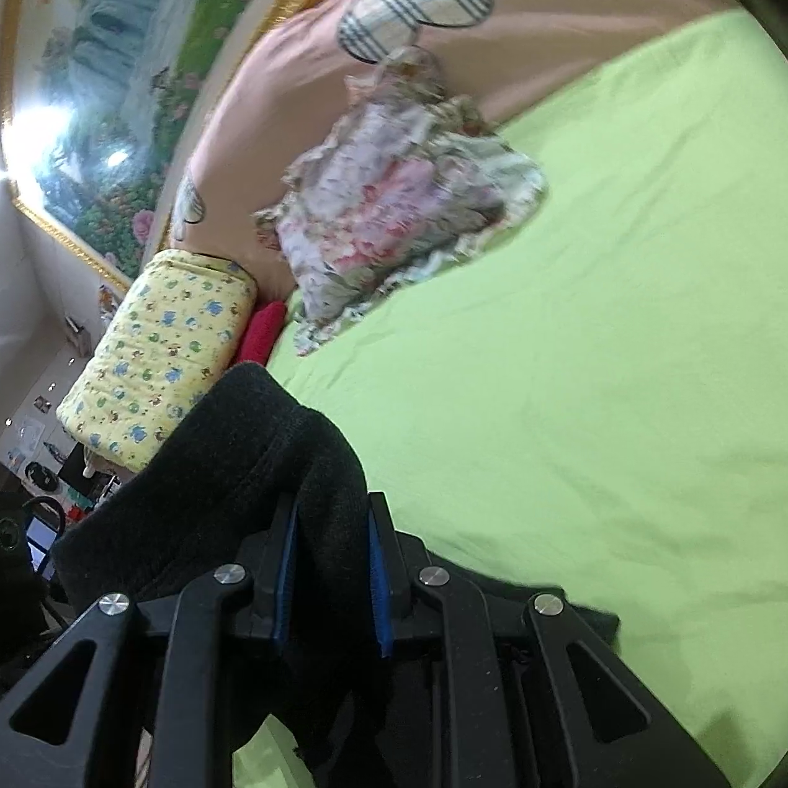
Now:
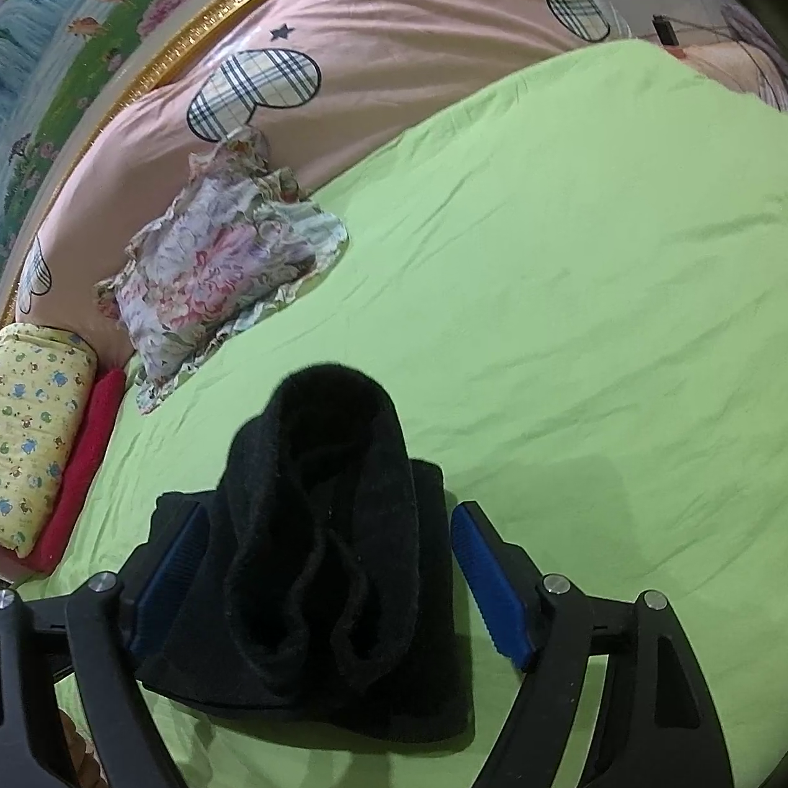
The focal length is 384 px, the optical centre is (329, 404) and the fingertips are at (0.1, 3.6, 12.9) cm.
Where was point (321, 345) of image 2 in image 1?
[515, 319]
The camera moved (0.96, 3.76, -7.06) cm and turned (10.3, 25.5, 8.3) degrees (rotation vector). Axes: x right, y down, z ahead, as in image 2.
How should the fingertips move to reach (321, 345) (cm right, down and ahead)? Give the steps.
Match in image 1: (515, 319)
Lens distortion: too large to triangulate
Estimated depth ≈ 36.1 cm
Right of the camera = (x - centre x) * depth / focal length = (321 - 329) * 36.1 / 384 = -0.8 cm
Down from the camera = (y - centre y) * depth / focal length = (345 - 404) * 36.1 / 384 = -5.5 cm
From the fingertips = (right, down, depth) - fingertips = (-0.8, -5.5, 36.1) - (0.1, 3.6, 12.9) = (-0.9, -9.1, 23.2) cm
If I closed now, would that point be between the fingertips? no
